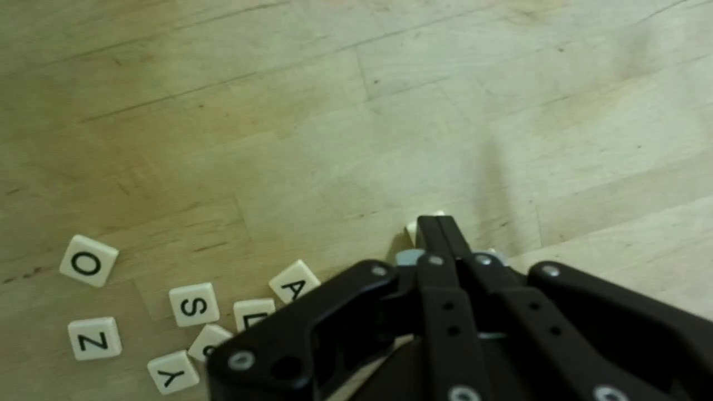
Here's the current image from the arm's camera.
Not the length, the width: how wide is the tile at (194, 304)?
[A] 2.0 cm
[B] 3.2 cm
A
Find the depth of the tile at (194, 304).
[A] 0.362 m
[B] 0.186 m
B
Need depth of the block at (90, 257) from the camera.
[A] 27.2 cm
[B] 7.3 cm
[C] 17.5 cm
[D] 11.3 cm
C
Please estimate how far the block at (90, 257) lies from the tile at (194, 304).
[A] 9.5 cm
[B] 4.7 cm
B
